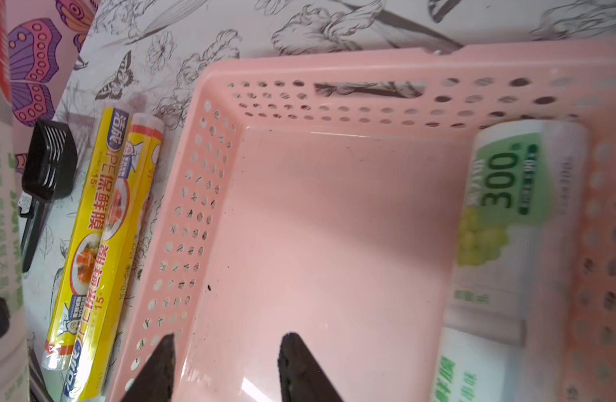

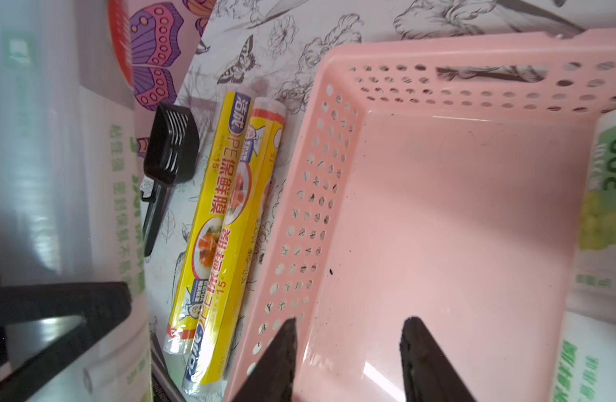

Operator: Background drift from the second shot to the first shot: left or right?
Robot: left
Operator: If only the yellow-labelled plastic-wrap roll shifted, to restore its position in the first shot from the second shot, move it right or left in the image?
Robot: left
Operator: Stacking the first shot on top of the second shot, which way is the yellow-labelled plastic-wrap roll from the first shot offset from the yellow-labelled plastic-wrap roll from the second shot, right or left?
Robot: left
